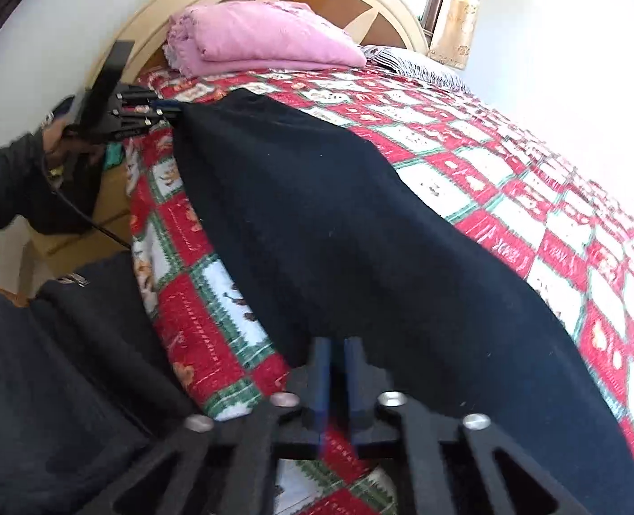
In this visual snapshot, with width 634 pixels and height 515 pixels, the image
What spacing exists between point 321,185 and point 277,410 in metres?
0.173

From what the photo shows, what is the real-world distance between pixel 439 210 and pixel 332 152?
0.372 ft

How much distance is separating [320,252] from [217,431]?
0.130 metres

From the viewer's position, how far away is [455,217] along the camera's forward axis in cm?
24.0

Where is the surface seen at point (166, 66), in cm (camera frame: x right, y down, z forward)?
(-51.5, -64.7, 66.2)

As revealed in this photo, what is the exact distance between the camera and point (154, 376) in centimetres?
14.4

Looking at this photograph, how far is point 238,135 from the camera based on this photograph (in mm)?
251

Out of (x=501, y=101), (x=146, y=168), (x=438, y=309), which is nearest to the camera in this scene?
(x=438, y=309)

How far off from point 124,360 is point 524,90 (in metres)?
2.333

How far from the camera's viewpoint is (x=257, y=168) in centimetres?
22.0

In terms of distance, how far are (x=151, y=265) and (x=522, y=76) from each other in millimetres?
2322

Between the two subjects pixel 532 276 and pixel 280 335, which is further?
pixel 532 276

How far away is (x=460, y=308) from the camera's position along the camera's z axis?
5.12 inches

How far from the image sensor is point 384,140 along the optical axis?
0.330 meters

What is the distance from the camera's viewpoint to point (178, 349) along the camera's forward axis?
15.8 centimetres

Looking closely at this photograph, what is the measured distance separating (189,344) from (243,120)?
23.2 cm

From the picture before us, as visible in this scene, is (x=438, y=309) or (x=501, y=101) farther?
(x=501, y=101)

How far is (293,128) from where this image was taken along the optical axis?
251mm

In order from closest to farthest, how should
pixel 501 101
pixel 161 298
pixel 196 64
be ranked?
pixel 161 298 < pixel 196 64 < pixel 501 101

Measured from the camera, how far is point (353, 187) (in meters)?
0.208

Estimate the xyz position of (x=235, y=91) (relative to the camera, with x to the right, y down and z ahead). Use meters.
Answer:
(-0.125, -0.248, 0.347)

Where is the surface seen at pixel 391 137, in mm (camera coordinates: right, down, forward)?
(99, -165, 343)
